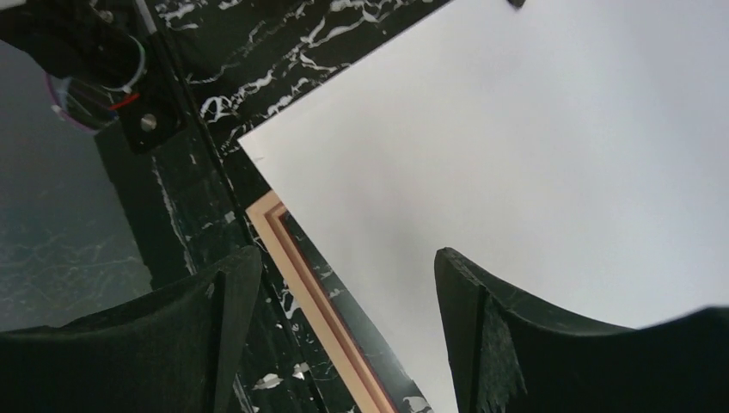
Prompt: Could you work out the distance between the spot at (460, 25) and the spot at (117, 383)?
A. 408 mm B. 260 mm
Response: B

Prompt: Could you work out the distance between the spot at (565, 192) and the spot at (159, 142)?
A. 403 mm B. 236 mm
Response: A

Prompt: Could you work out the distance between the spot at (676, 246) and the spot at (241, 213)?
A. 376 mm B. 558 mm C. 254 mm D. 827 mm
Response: A

